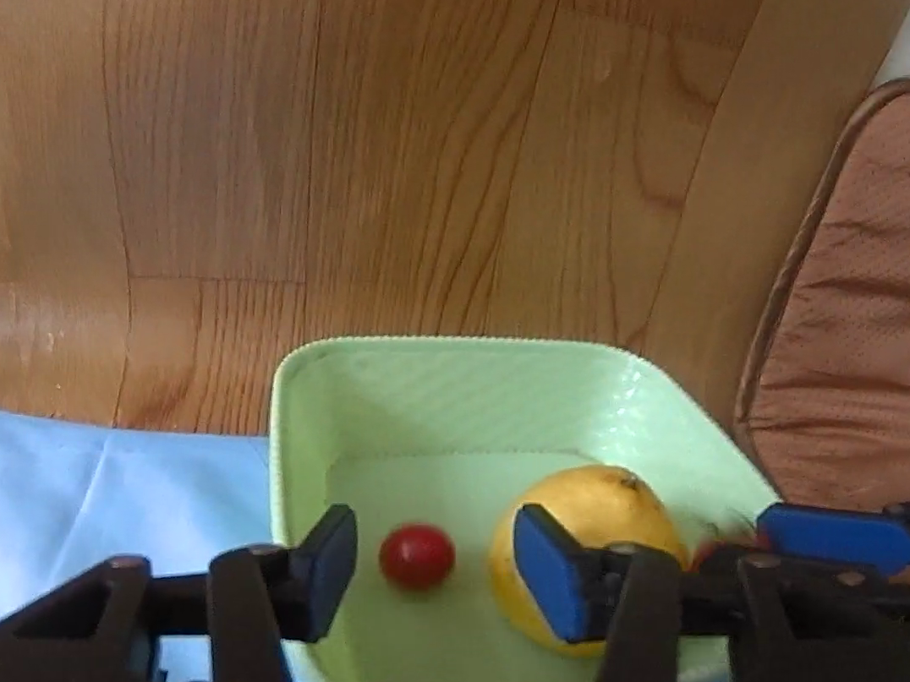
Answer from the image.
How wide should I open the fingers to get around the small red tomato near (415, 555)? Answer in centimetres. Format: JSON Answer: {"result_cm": 2.7}
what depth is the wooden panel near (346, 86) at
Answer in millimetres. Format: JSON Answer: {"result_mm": 232}
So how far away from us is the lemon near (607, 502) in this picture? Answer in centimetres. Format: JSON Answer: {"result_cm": 18.1}
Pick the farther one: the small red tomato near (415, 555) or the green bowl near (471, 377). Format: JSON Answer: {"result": "green bowl"}
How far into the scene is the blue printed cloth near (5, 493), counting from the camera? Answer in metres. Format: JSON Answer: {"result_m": 0.210}
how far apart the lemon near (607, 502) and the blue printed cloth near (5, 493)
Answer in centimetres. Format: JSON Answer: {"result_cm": 23.1}
